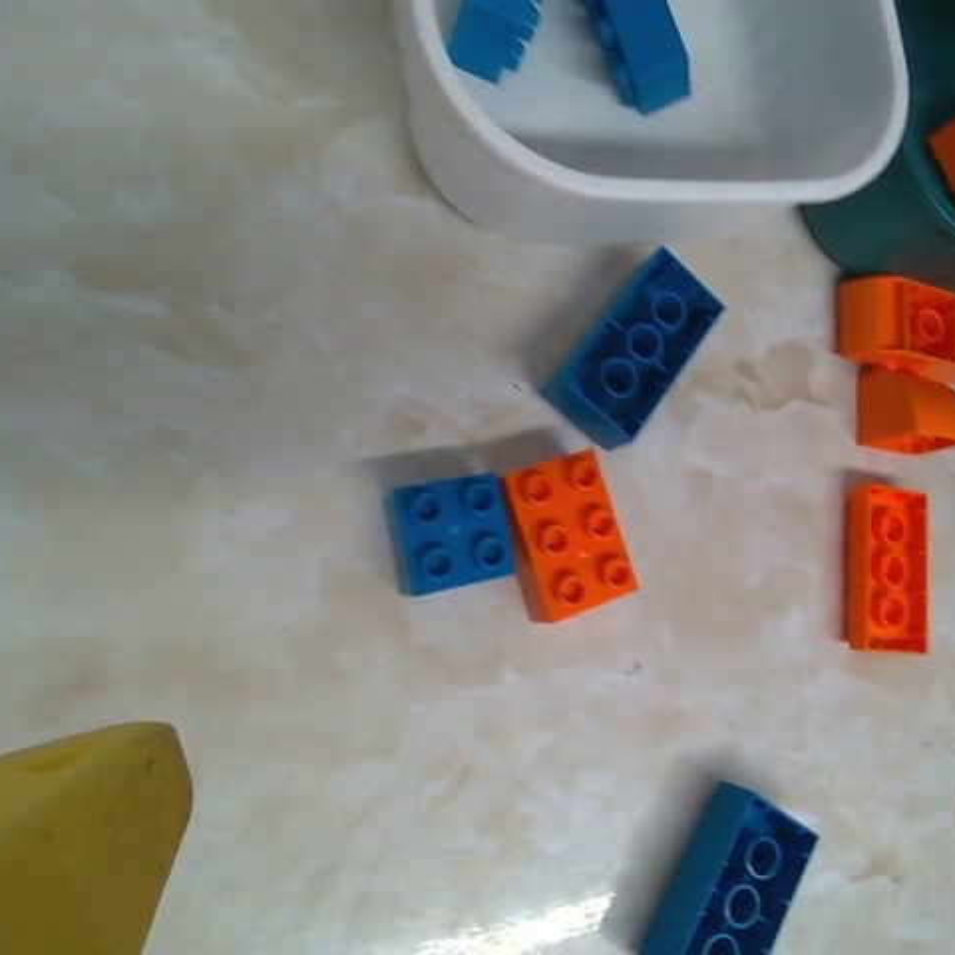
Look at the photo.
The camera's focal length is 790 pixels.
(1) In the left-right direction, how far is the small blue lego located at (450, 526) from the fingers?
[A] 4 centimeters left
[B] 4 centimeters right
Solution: [A] 4 centimeters left
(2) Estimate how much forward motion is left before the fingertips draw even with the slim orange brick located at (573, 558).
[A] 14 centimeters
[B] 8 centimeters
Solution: [A] 14 centimeters
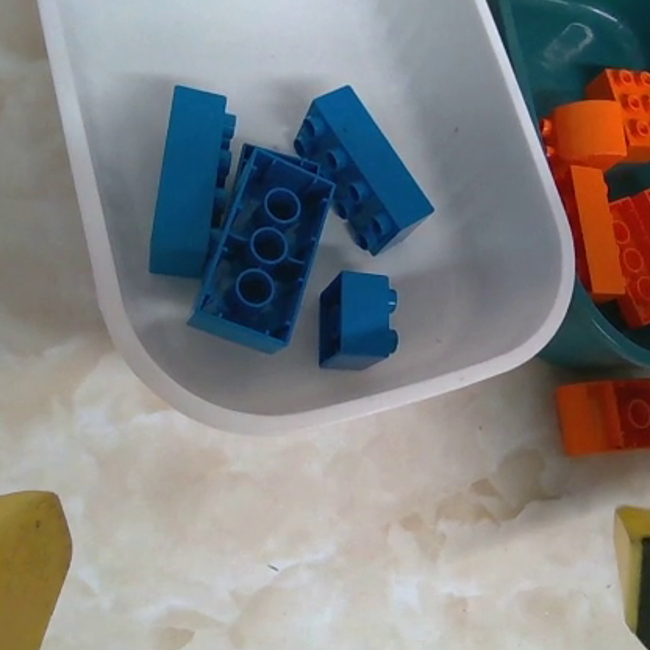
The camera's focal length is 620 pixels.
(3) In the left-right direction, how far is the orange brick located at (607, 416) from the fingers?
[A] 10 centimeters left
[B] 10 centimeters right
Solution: [B] 10 centimeters right
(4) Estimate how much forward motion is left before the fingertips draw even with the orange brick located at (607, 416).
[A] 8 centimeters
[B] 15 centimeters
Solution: [B] 15 centimeters
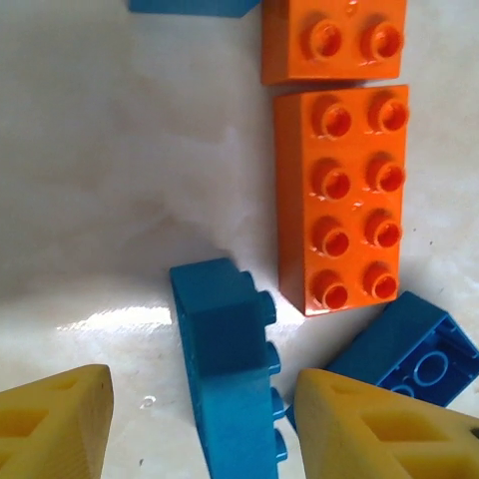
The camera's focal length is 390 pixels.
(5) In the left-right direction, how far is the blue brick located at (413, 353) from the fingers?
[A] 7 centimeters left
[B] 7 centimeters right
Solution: [B] 7 centimeters right
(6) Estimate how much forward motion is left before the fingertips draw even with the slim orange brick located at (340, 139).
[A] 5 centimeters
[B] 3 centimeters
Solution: [B] 3 centimeters
